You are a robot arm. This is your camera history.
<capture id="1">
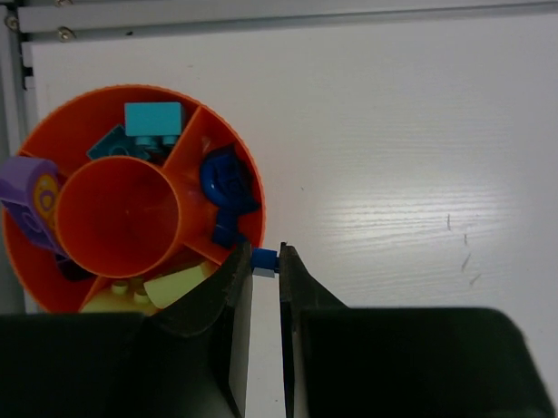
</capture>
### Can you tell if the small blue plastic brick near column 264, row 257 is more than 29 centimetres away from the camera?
No.

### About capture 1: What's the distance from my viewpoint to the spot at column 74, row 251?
17.7 centimetres.

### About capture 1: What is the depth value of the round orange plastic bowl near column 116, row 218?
23.6 centimetres.

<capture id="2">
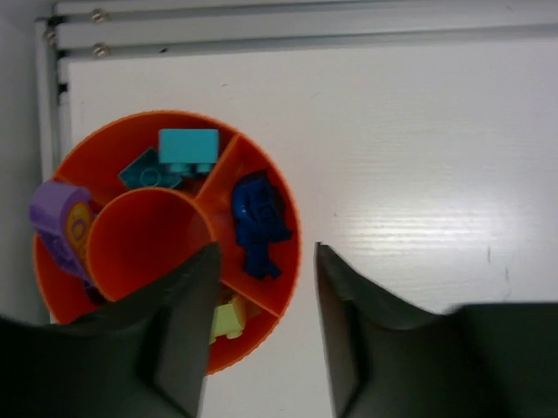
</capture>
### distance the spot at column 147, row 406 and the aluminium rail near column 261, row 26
29.7 centimetres.

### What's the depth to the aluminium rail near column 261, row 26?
29.7 centimetres.

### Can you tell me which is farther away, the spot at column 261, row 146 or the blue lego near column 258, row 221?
The spot at column 261, row 146.

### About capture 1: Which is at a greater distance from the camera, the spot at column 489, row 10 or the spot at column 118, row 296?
The spot at column 489, row 10.

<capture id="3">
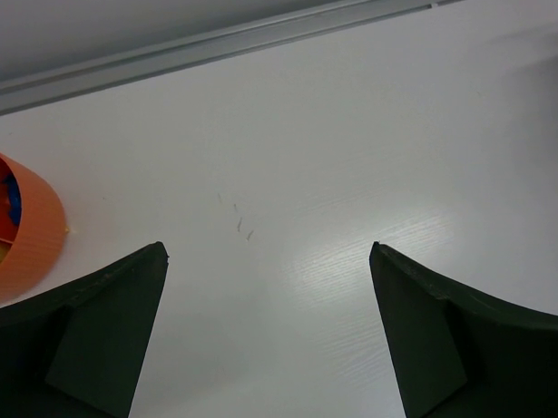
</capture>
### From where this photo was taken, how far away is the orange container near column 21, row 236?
30.3 centimetres.

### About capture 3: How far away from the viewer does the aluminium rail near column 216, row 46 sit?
46.5 centimetres.

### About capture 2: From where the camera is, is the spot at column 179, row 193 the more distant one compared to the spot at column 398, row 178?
No.

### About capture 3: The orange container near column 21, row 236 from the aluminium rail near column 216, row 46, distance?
31.8 centimetres.

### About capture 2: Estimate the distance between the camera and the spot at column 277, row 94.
28.9 centimetres.

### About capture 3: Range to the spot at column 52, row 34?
40.7 centimetres.

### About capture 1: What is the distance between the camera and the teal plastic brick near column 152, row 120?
20.3 centimetres.

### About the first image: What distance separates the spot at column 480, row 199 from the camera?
30.7 centimetres.

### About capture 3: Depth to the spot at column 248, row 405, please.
36.6 centimetres.

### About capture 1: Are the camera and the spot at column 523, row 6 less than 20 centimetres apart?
No.

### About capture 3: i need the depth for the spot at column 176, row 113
43.8 centimetres.

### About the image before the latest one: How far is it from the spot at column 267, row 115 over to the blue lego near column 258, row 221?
9.8 centimetres.

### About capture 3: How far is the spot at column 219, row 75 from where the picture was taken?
45.3 centimetres.

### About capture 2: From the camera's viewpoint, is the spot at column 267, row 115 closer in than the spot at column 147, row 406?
No.

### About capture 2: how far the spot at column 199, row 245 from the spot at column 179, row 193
10.5 centimetres.

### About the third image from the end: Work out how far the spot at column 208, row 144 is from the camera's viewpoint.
24.1 centimetres.

